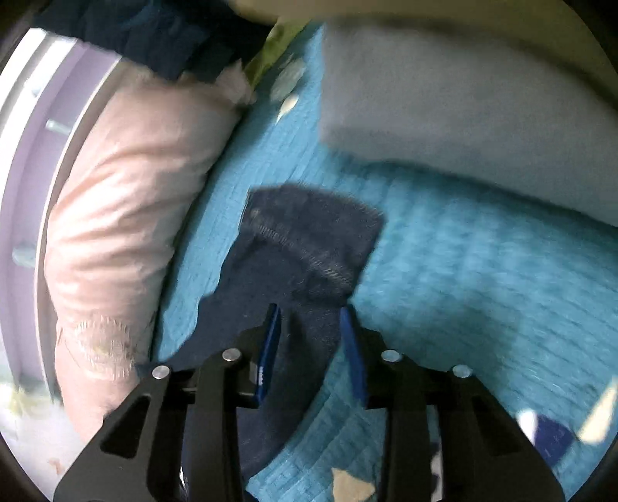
**Question:** Can you see whether pixel (269,241) or pixel (281,423) is farther from the camera?
**Answer:** pixel (269,241)

**Question:** How far is it from pixel (281,423) over to pixel (336,192)? Measure in centimetres.
**Answer:** 16.9 cm

**Question:** How far does pixel (336,192) lie from the point of view of this shot? Measure in centimetres.
**Answer:** 16.3 cm

